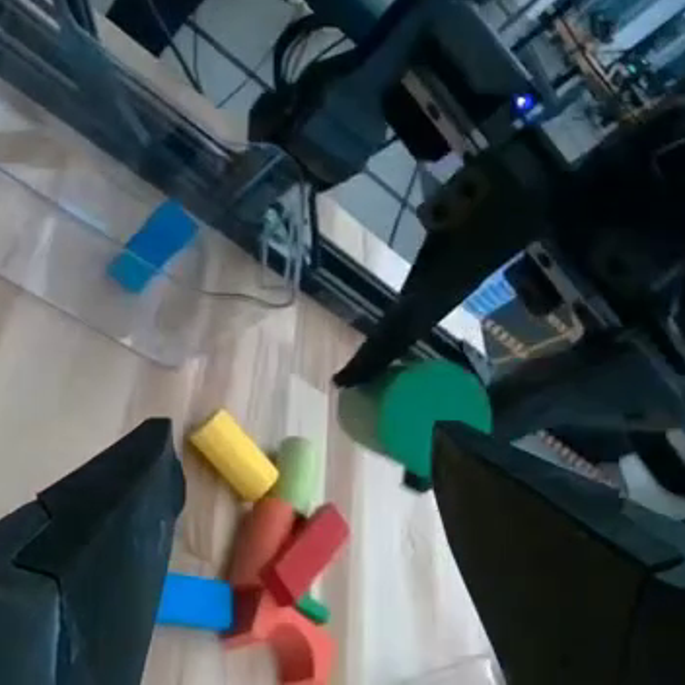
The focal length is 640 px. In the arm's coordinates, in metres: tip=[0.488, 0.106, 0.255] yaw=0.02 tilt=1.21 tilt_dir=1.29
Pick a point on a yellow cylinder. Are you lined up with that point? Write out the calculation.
Yellow cylinder: at (220, 440)
Where the gripper would land if lowered straight down: left of the image
Gap right in the image ≈ 0.132 m
Gap up in the image ≈ 0.172 m
Image right, in the arm's axes = (cos(yaw), sin(yaw)) = (cos(0.02), sin(0.02)) = (1.000, 0.020)
Image up, in the arm's axes = (-sin(yaw), cos(yaw)) = (-0.020, 1.000)
Move = gap right × image right + gap up × image up = 0.132 × (1.000, 0.020) + 0.172 × (-0.020, 1.000) = (0.129, 0.175) m
Target = tip + move = (0.488, 0.106) + (0.129, 0.175) = (0.617, 0.281) m
Distance to move = √(0.129² + 0.175²) = 0.217 m
Lined up (within 0.02 m)? 0.217 ≥ 0.02, so no
